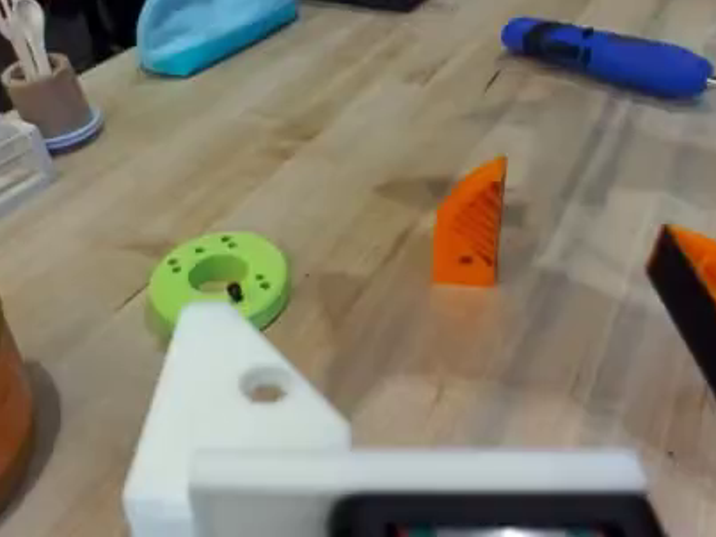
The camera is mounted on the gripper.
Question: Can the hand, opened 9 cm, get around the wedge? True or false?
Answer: True

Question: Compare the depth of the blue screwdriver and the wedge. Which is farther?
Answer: The blue screwdriver, I'd say.

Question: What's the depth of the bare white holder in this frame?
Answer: About 10.2 cm.

